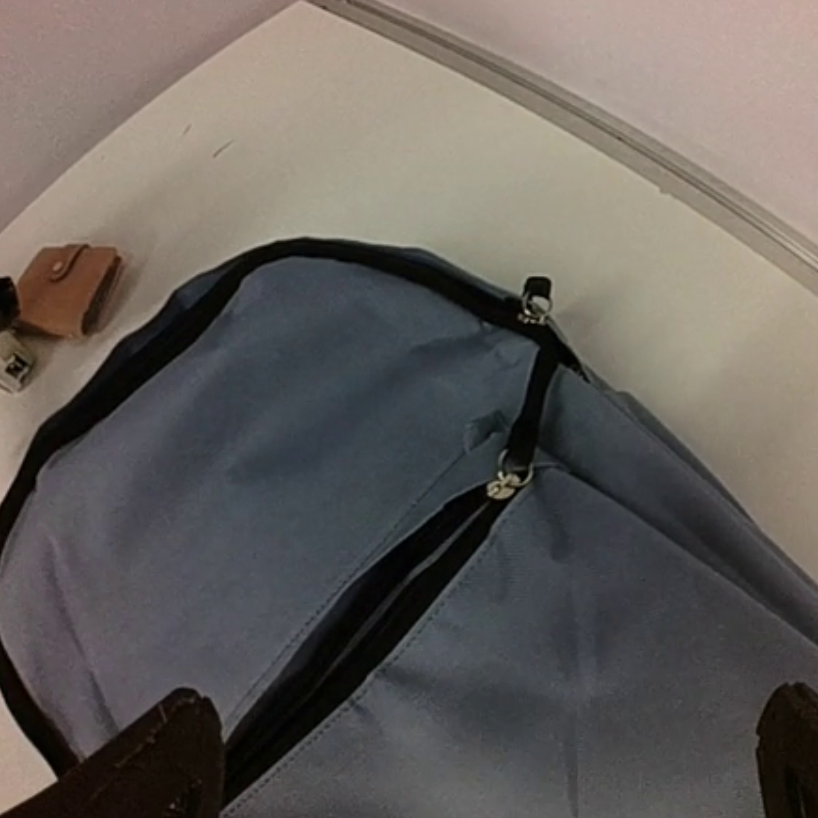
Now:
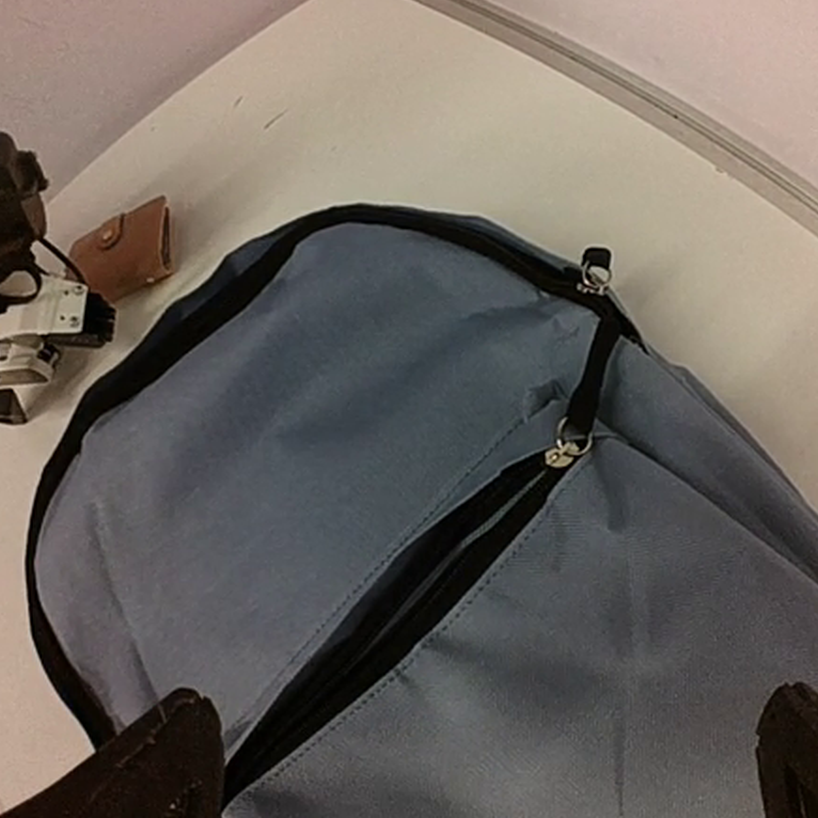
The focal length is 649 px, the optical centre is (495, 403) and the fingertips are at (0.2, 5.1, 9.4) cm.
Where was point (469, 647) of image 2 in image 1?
[421, 675]
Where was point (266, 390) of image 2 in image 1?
[214, 426]
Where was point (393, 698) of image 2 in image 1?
[349, 728]
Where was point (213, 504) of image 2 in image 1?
[167, 541]
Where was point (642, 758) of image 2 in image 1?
[594, 780]
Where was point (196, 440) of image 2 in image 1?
[148, 477]
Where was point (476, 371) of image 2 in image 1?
[419, 404]
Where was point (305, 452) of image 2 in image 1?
[255, 487]
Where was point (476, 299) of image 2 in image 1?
[419, 332]
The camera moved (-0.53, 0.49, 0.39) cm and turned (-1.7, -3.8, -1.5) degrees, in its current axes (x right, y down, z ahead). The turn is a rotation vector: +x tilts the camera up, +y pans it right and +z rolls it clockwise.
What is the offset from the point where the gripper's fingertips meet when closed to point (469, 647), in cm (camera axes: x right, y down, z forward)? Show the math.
Same point in image 1: (421, 675)
Lens distortion: too large to triangulate
Estimated depth ≈ 21.3 cm
Right of the camera ≈ -0.9 cm
Down from the camera ≈ 8.4 cm
From the fingertips = (right, down, depth) - fingertips = (-0.9, 8.4, 21.3) - (0.2, 5.1, 9.4) = (-1.1, 3.3, 11.9) cm
Between the fingers? no
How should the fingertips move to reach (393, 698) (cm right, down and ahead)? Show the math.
Same point in image 1: (349, 728)
Lens distortion: too large to triangulate
Estimated depth ≈ 21.2 cm
Right of the camera ≈ -3.6 cm
Down from the camera ≈ 10.4 cm
From the fingertips = (right, down, depth) - fingertips = (-3.6, 10.4, 21.2) - (0.2, 5.1, 9.4) = (-3.8, 5.3, 11.8) cm
Between the fingers? no
